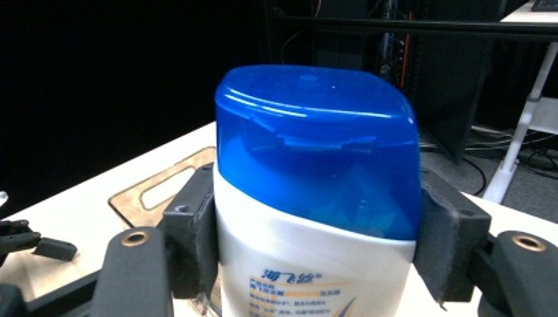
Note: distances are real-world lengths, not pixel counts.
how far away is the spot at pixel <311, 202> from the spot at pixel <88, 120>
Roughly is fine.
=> 0.92 m
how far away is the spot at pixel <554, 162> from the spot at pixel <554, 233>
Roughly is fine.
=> 1.56 m
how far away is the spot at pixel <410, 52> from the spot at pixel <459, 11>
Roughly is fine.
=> 0.44 m
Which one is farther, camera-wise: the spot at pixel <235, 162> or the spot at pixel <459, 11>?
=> the spot at pixel <459, 11>
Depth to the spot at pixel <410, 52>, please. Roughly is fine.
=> 1.62 m
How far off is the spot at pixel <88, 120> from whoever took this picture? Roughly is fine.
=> 0.81 m
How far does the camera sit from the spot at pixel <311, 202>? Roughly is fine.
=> 0.07 m
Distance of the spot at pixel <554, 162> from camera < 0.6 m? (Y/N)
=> N
